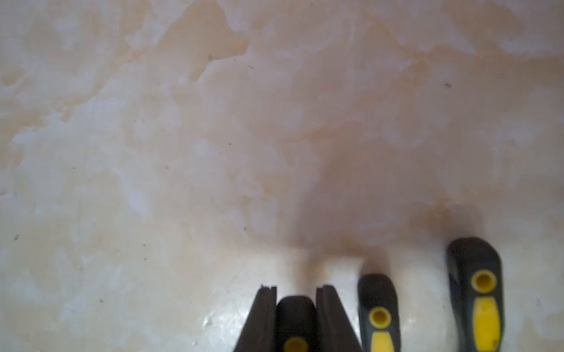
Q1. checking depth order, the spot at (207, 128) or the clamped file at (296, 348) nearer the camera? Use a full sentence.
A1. Looking at the spot at (207, 128) and the clamped file at (296, 348), what sits nearer the lens is the clamped file at (296, 348).

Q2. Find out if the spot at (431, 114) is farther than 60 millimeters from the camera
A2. yes

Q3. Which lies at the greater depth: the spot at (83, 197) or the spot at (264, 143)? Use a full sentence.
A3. Out of the spot at (83, 197) and the spot at (264, 143), the one further from the camera is the spot at (83, 197).

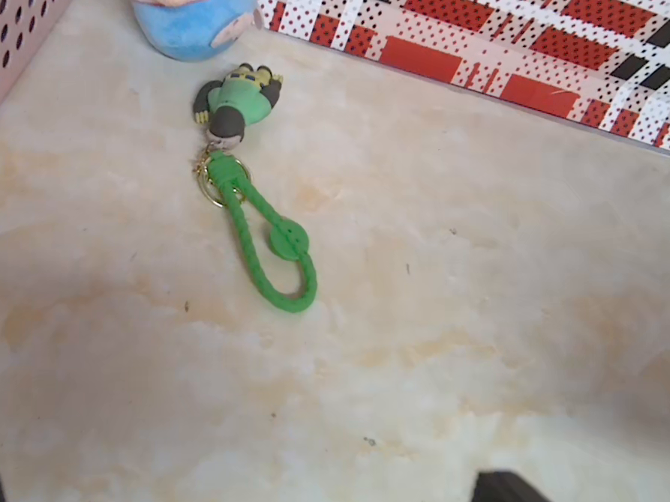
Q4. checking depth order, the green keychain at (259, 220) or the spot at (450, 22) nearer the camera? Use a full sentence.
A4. Looking at the green keychain at (259, 220) and the spot at (450, 22), what sits nearer the lens is the green keychain at (259, 220).

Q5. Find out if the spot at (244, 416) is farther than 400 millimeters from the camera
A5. no

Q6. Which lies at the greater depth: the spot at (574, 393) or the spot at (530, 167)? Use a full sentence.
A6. Out of the spot at (574, 393) and the spot at (530, 167), the one further from the camera is the spot at (530, 167).

